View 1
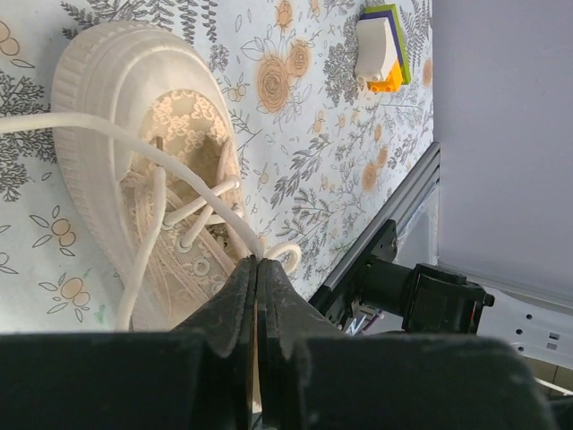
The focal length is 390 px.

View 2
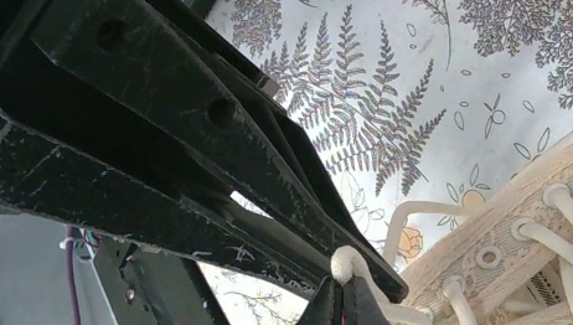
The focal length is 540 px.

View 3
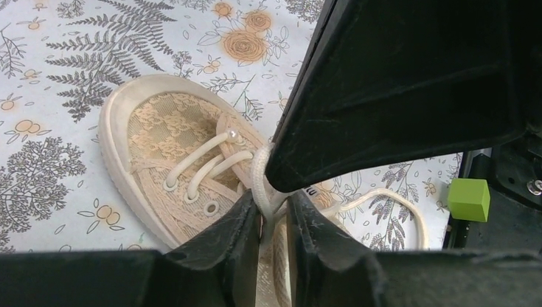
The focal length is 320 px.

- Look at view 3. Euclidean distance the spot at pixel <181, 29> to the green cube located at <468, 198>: 30.1 centimetres
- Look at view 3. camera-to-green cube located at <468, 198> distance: 24.6 centimetres
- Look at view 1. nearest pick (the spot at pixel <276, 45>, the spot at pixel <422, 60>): the spot at pixel <276, 45>
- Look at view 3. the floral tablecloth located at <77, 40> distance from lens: 28.9 centimetres
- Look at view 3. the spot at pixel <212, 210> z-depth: 16.9 centimetres
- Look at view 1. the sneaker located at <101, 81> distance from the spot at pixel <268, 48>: 17.2 centimetres
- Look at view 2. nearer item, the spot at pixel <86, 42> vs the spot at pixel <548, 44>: the spot at pixel <86, 42>
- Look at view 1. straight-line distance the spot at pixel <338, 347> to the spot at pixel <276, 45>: 31.6 centimetres
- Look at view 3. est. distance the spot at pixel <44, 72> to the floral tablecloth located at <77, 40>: 4.2 centimetres
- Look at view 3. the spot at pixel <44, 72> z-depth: 26.7 centimetres
